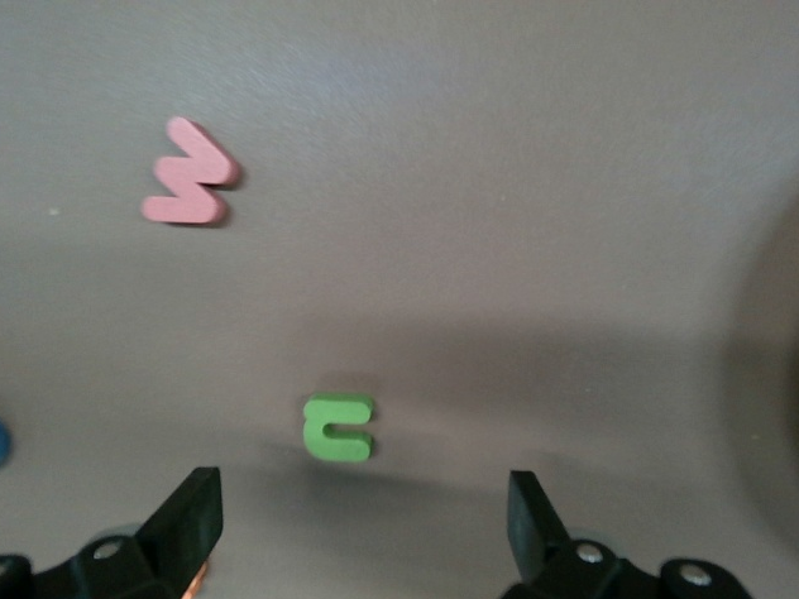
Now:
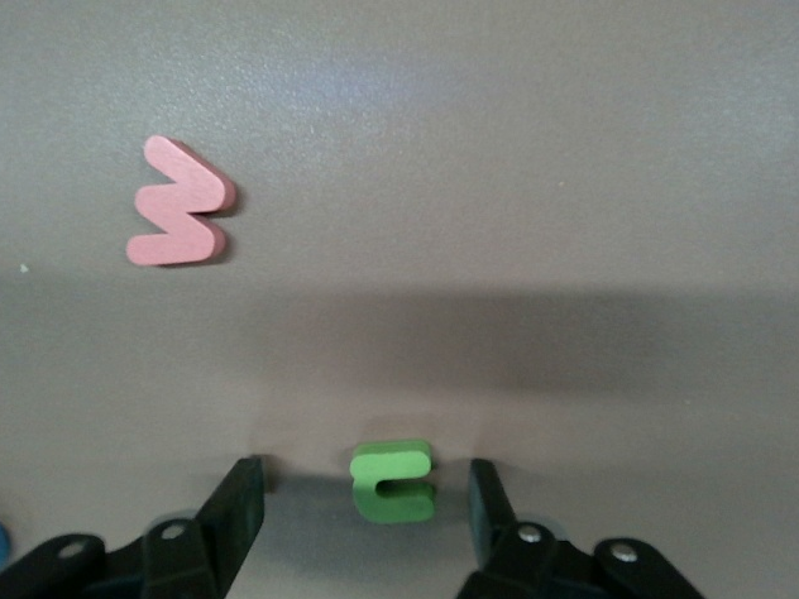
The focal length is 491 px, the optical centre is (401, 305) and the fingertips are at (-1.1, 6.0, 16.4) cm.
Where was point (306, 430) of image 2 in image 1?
[272, 375]
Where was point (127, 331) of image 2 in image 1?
[132, 274]
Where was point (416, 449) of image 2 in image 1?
[360, 401]
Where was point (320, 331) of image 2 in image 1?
[293, 294]
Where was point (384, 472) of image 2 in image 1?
[331, 416]
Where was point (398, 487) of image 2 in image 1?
[342, 430]
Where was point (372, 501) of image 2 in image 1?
[318, 439]
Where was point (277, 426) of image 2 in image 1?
[248, 369]
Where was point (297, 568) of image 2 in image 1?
[250, 492]
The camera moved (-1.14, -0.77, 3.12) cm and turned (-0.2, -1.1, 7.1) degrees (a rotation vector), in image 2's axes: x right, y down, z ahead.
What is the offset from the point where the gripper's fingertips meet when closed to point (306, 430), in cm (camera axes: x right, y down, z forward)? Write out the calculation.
In image 1: (272, 375)
Lens distortion: small
Corrected for the turn = (272, 375) rotated by (0.2, 1.1, -7.1) degrees = (292, 388)
Shift in y = 388 - 430 = -42 px
Pixels from centre = 388 - 305 = 83 px
Depth = (focal length * move down - pixels from centre * move ahead) / shift = (491 * (-0.77) - 83 * 3.12) / (-42) = (-378.07 - 258.96) / (-42) = -637.03 / (-42) = 15.2 cm
Right of the camera = (x - centre x) * depth / focal length = (306 - 401) * 15.2 / 491 = -2.9 cm
Down from the camera = (y - centre y) * depth / focal length = (430 - 305) * 15.2 / 491 = 3.9 cm
Offset = (right, down, depth) - fingertips = (-2.9, 3.9, 15.2) - (-1.1, 6.0, 16.4) = (-1.8, -2.1, -1.2) cm
Would closing now pinch that exact spot? no
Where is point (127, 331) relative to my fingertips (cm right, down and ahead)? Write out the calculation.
In image 1: (132, 274)
Lens distortion: small
Corrected for the turn = (132, 274) rotated by (0.2, 1.1, -7.1) degrees = (142, 305)
Shift in y = 305 - 331 = -26 px
Pixels from centre = 305 - 305 = 0 px
Depth = (focal length * move down - pixels from centre * move ahead) / shift = (491 * (-0.77) - 0 * 3.12) / (-26) = (-378.07 - 0) / (-26) = -378.07 / (-26) = 14.5 cm
Right of the camera = (x - centre x) * depth / focal length = (127 - 401) * 14.5 / 491 = -8.1 cm
Down from the camera = (y - centre y) * depth / focal length = (331 - 305) * 14.5 / 491 = 0.8 cm
Offset = (right, down, depth) - fingertips = (-8.1, 0.8, 14.5) - (-1.1, 6.0, 16.4) = (-7.0, -5.2, -1.9) cm
Would closing now pinch that exact spot? no
